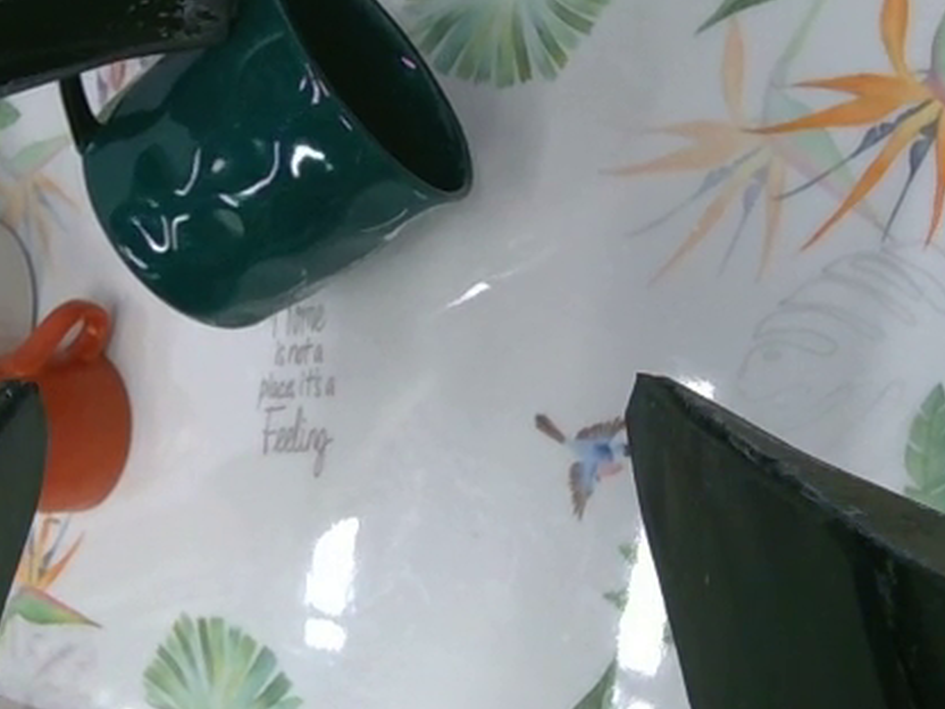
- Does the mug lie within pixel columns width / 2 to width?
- No.
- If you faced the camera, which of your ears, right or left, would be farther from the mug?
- Left.
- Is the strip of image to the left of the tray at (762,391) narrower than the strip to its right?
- No.
